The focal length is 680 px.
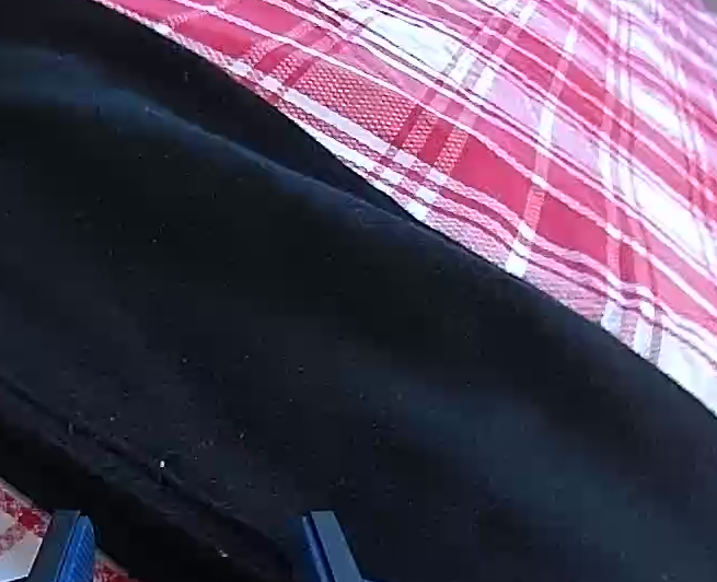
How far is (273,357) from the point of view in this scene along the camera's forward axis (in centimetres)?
15.7

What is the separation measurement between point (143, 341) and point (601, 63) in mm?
453

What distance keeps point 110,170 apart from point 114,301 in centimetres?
4.6

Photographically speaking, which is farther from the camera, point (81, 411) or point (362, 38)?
point (362, 38)

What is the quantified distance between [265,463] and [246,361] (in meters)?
0.027

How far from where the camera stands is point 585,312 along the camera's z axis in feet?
0.731

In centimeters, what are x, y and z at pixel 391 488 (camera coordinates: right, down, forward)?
(0.8, 4.1, 13.9)

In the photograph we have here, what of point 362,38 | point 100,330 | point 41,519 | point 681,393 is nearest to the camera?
point 41,519

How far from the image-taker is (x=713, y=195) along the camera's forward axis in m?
0.413

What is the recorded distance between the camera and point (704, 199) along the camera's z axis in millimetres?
397

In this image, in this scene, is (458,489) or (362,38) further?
(362,38)

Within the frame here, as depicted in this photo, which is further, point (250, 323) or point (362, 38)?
point (362, 38)

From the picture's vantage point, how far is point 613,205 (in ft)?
1.011

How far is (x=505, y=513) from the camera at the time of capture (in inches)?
5.50

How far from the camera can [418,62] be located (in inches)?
13.08

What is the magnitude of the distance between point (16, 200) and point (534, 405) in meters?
0.149

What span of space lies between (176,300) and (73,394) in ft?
0.120

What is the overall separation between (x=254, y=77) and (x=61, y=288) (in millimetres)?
139

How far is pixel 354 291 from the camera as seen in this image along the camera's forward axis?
0.173 metres

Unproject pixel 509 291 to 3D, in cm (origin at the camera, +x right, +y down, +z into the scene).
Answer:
(4.2, 0.0, 18.1)

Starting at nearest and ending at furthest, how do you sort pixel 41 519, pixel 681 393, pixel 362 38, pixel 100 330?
pixel 41 519, pixel 100 330, pixel 681 393, pixel 362 38

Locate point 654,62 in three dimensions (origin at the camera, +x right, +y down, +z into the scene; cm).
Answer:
(29.3, -21.7, 57.7)

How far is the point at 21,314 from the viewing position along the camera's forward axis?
0.147 metres
